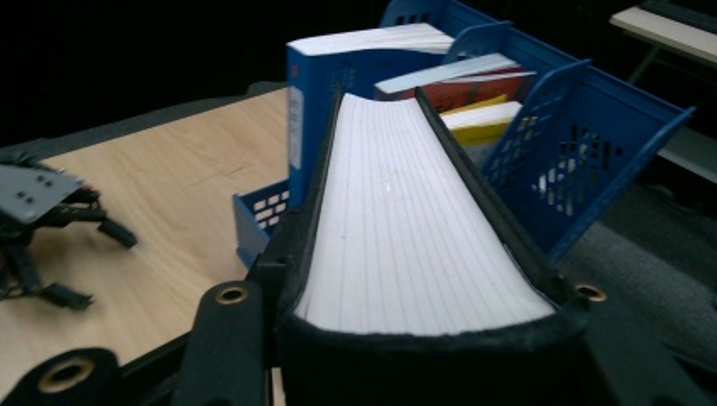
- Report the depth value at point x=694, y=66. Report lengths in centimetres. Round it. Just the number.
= 152
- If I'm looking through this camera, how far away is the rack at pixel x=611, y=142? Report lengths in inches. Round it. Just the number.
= 12
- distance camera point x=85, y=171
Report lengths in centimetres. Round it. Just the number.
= 49
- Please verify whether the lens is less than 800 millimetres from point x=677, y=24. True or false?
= false
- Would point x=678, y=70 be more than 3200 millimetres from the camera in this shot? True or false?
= false
